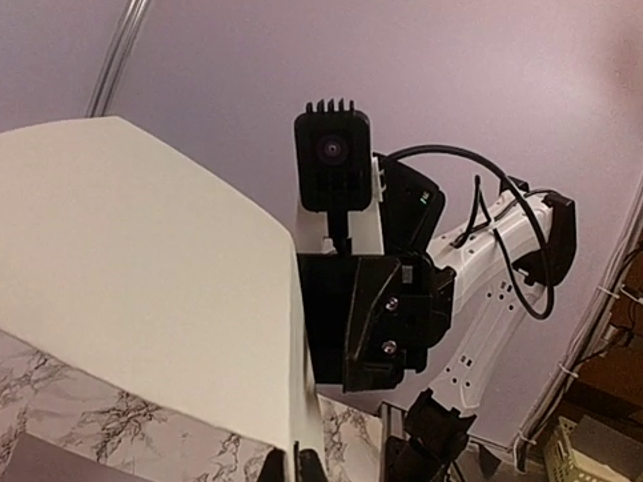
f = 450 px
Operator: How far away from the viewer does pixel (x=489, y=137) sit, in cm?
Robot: Estimated at 71.7 centimetres.
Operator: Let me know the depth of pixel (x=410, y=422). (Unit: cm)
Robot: 56.6 centimetres or so.
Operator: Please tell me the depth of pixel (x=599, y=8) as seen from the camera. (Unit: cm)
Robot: Depth: 64.9 centimetres.
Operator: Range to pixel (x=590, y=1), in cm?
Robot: Approximately 65.0 centimetres.
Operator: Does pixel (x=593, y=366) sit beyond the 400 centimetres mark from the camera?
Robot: nope
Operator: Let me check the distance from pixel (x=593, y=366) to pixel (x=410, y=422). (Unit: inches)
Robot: Estimated: 69.4 inches.
